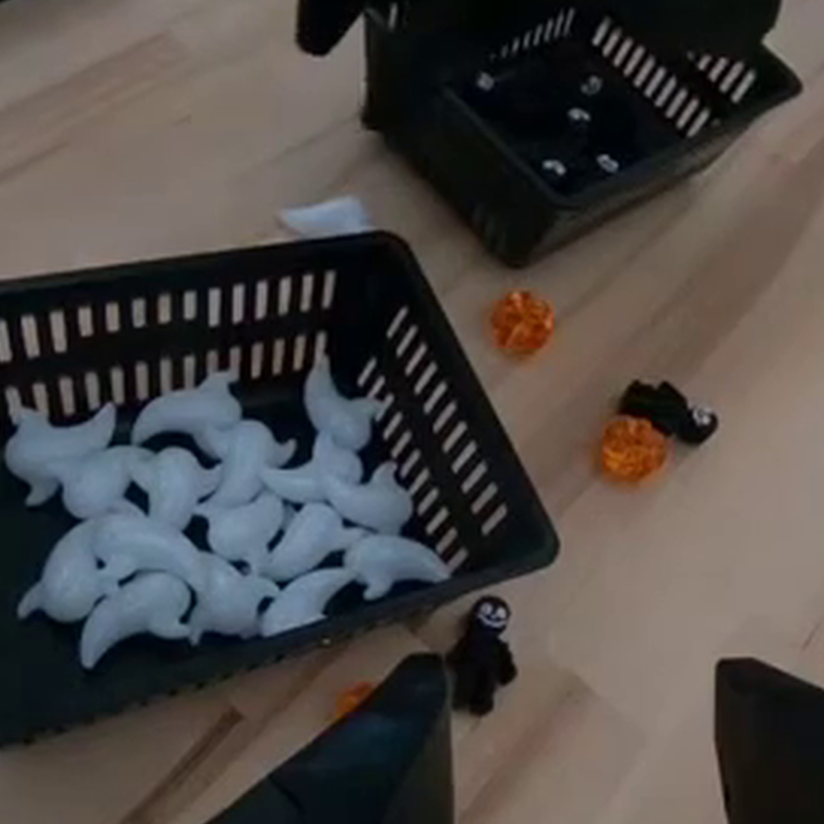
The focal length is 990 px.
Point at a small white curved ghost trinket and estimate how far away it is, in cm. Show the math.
Position in the image: (389, 558)
Endpoints: (355, 573), (431, 552)
Span in pixels = √((431 - 355)² + (573 - 552)²) = 79 px
True span ≈ 2.3 cm
Distance = focal length × true span / span in pixels = 990 × 2.3 / 79 = 28.8 cm
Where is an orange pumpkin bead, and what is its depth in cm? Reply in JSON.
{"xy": [631, 440], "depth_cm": 34.8}
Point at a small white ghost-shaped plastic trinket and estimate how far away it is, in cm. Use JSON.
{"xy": [43, 443], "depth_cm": 26.5}
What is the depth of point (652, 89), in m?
0.43
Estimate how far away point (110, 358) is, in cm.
26.8
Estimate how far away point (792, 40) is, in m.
0.52
